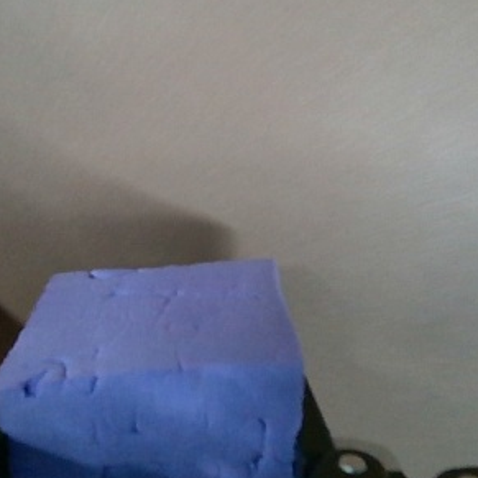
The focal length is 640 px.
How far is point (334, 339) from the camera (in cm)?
20.4
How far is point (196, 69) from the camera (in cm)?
18.7
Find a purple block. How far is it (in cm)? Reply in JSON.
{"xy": [161, 372], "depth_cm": 11.9}
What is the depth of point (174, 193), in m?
0.194
